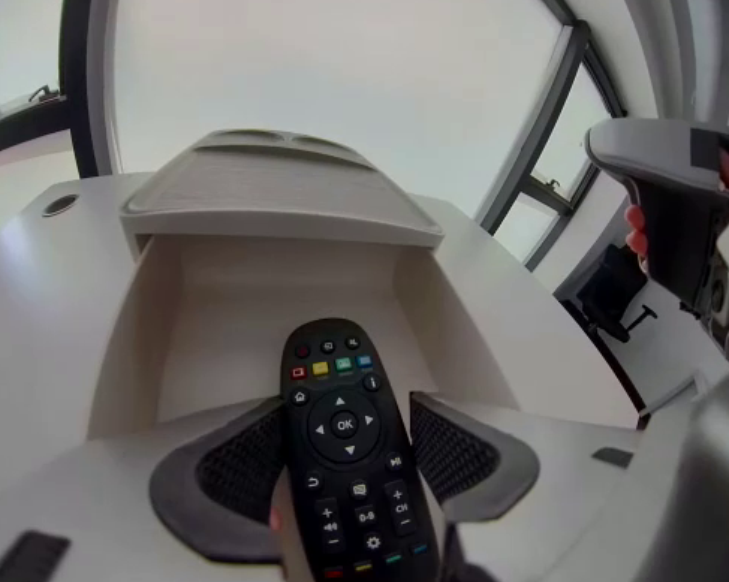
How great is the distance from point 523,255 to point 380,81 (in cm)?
163.3

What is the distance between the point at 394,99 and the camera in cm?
61.6

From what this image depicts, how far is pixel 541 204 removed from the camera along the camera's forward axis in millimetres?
1234

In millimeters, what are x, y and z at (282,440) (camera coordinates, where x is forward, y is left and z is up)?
(94, 39, -74)

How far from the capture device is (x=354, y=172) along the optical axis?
0.654 feet

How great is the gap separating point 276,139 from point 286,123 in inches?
20.00

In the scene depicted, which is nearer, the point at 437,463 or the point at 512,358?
the point at 437,463

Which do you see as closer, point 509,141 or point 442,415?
point 442,415

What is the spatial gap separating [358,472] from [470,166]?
1147 mm

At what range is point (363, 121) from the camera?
643 millimetres

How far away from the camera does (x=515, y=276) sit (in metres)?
0.354

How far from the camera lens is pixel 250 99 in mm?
479

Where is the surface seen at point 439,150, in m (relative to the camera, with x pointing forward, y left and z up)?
(0.803, -0.306, 0.559)

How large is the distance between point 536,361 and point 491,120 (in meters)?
1.029

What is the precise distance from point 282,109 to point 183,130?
0.303 metres

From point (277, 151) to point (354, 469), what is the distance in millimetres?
251

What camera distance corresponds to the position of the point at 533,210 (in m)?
1.256

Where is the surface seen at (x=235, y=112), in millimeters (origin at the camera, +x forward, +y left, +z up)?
(489, 361, 520)

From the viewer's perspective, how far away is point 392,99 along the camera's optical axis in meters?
0.614

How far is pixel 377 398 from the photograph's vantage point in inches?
4.16

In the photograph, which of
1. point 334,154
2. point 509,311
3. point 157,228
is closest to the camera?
point 157,228

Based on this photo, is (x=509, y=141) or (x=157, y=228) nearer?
(x=157, y=228)

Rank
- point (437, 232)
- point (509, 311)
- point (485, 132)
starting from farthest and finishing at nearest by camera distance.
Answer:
point (485, 132)
point (509, 311)
point (437, 232)
